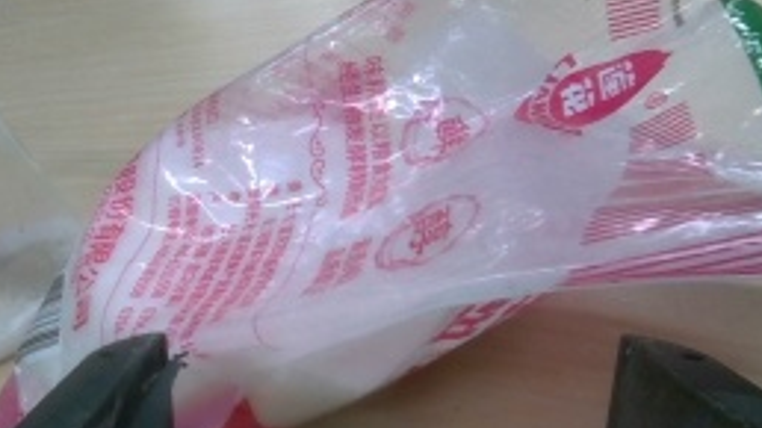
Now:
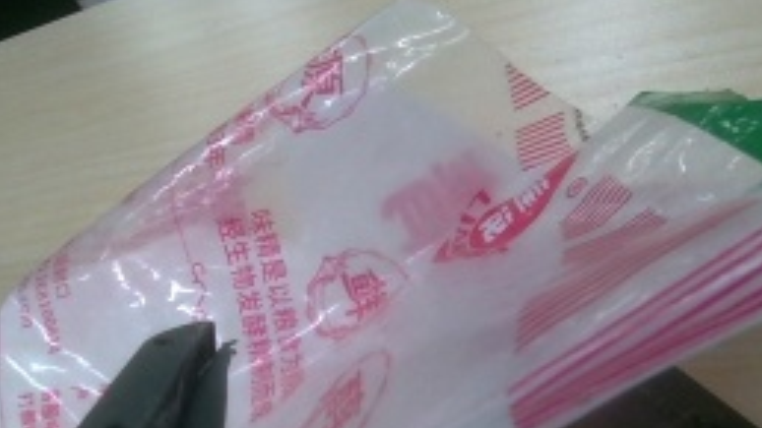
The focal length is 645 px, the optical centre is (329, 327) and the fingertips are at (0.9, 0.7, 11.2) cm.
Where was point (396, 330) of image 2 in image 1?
[468, 173]
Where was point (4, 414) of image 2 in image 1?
[156, 210]
